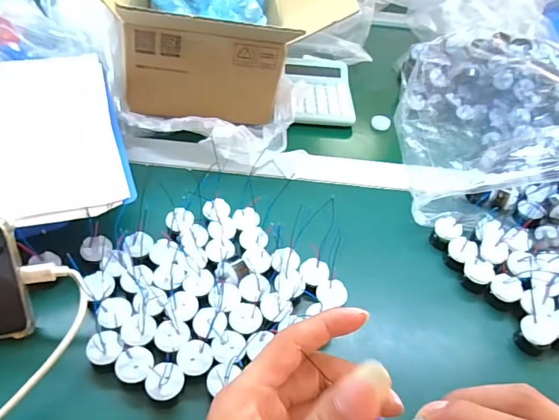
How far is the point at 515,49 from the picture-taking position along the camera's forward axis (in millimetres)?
496

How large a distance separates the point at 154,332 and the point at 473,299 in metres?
0.24

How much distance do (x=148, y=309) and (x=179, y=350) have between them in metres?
0.04

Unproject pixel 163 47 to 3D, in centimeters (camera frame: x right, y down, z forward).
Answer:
(-10.6, -14.9, 40.1)

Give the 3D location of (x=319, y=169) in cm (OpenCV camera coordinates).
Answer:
(3.9, -3.9, 42.6)

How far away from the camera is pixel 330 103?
1.685 feet

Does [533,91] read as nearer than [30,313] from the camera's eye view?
No

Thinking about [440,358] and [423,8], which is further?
[423,8]

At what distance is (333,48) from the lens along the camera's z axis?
23.72 inches

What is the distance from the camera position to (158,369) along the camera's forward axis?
26.5 cm

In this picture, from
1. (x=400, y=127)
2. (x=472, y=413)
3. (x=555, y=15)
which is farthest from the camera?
(x=555, y=15)

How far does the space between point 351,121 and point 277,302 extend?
0.27 metres

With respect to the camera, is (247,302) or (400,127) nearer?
(247,302)

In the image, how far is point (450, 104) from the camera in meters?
0.53

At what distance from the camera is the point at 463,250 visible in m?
0.34

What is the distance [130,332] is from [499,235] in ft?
0.96

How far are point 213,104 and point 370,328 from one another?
0.907 feet

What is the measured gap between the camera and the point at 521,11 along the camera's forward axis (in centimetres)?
59.1

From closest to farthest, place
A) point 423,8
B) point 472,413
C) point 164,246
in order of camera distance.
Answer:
point 472,413
point 164,246
point 423,8

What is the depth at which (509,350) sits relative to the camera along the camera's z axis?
308 mm

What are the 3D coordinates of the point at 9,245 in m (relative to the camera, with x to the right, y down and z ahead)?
(-0.165, 0.022, 0.267)

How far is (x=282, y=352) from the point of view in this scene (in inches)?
8.01

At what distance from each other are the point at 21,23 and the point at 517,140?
0.51m
